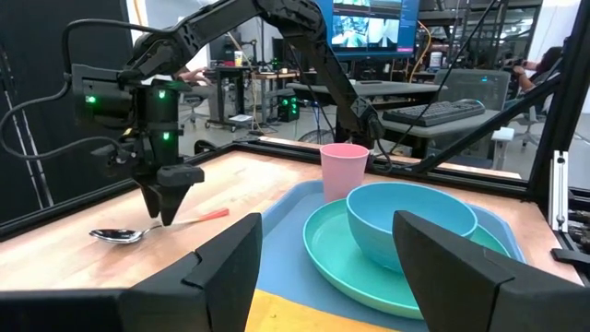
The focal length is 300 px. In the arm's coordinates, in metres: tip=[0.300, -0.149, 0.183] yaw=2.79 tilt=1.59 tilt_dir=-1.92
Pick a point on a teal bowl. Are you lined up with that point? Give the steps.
Teal bowl: pixel (378, 198)
Going straight down, the gripper lands: below the picture
Gap right in the picture: about 0.115 m
Gap up in the picture: about 0.299 m
Picture right, in the arm's axes = (cos(yaw), sin(yaw)) = (cos(2.79), sin(2.79)) = (-0.939, 0.344)
Picture up, in the arm's axes = (-sin(yaw), cos(yaw)) = (-0.344, -0.939)
Move = gap right * picture right + gap up * picture up = 0.115 * (-0.939, 0.344) + 0.299 * (-0.344, -0.939) = (-0.211, -0.241) m
New position = tip + move = (0.300, -0.149) + (-0.211, -0.241) = (0.089, -0.390) m
Length of the move = sqrt((-0.211)^2 + (-0.241)^2) = 0.320 m
Lined up (within 0.02 m)? 0.320 >= 0.02, so no
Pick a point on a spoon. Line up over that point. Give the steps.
Spoon: pixel (120, 236)
Going straight down, the gripper lands: below the picture
Gap right in the picture: about -0.251 m
Gap up in the picture: about 0.271 m
Picture right, in the arm's axes = (cos(yaw), sin(yaw)) = (cos(2.79), sin(2.79)) = (-0.939, 0.344)
Picture up, in the arm's axes = (-sin(yaw), cos(yaw)) = (-0.344, -0.939)
Move = gap right * picture right + gap up * picture up = -0.251 * (-0.939, 0.344) + 0.271 * (-0.344, -0.939) = (0.142, -0.341) m
New position = tip + move = (0.300, -0.149) + (0.142, -0.341) = (0.442, -0.490) m
Length of the move = sqrt(0.142^2 + (-0.341)^2) = 0.369 m
Lined up before the move (within 0.02 m)? 0.369 >= 0.02, so no
